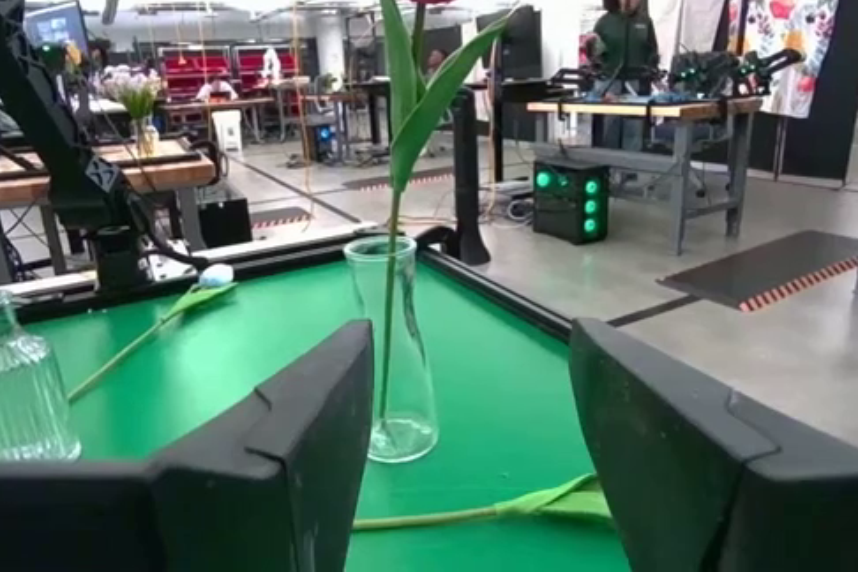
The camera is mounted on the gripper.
If this photo were mirrored horizontally, would the slim vase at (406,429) appear to the left or right of the bottle at (2,375)?
=> Left
If the arms must not cross, with one working from the image's left and the other from its right, which object goes to the right arm, the bottle at (2,375) or the slim vase?
=> The slim vase
